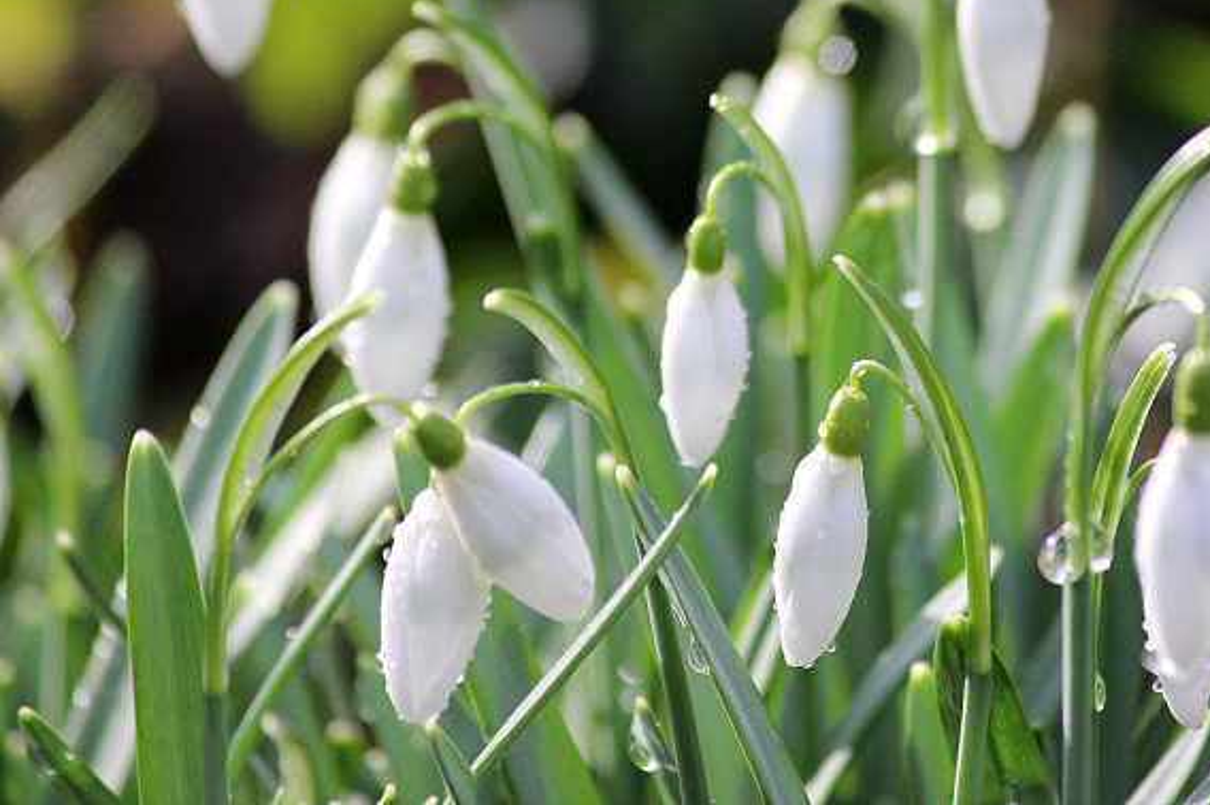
camera-to-dewy leaf at (x=1002, y=720) distance (centimetres) = 21.8
